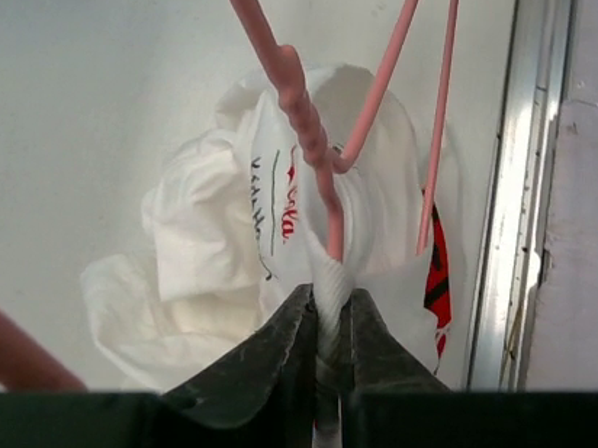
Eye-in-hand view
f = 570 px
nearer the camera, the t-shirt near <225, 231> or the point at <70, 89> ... t-shirt near <225, 231>
